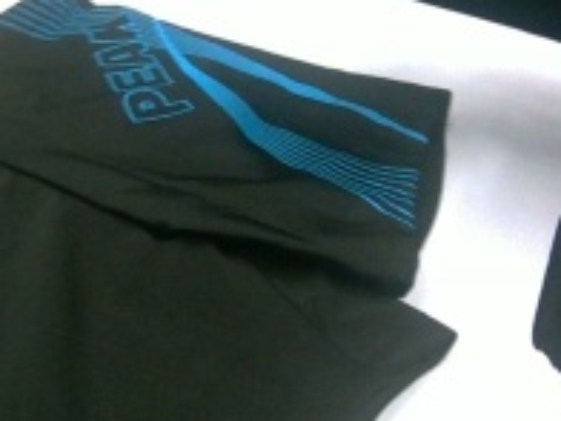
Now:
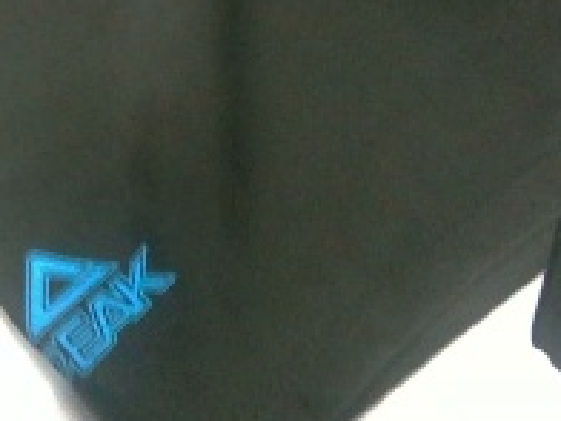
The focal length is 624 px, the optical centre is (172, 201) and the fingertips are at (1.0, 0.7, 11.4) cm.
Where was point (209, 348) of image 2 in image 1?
out of view
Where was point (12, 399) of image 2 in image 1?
out of view
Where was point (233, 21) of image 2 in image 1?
[72, 357]
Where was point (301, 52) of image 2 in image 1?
[120, 375]
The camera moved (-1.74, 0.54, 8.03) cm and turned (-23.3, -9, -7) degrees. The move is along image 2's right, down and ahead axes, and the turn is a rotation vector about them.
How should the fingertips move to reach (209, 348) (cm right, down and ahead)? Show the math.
Same point in image 1: out of view, so can't triangulate
Estimated depth ≈ 12.6 cm
Right of the camera = (x − centre x) × depth ÷ focal length = (209 − 172) × 12.6 ÷ 624 = 0.7 cm
Down from the camera = (y − centre y) × depth ÷ focal length = (348 − 201) × 12.6 ÷ 624 = 3.0 cm
From the fingertips = (right, down, depth) − fingertips = (0.7, 3.0, 12.6) − (1.0, 0.7, 11.4) = (-0.3, 2.3, 1.2) cm
Would closing now pinch that exact spot? no
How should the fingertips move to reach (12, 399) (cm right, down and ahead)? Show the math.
Same point in image 1: out of view, so can't triangulate
Estimated depth ≈ 12.4 cm
Right of the camera = (x − centre x) × depth ÷ focal length = (12 − 172) × 12.4 ÷ 624 = -3.2 cm
Down from the camera = (y − centre y) × depth ÷ focal length = (399 − 201) × 12.4 ÷ 624 = 3.9 cm
From the fingertips = (right, down, depth) − fingertips = (-3.2, 3.9, 12.4) − (1.0, 0.7, 11.4) = (-4.2, 3.2, 1.0) cm
Would closing now pinch that exact spot? no
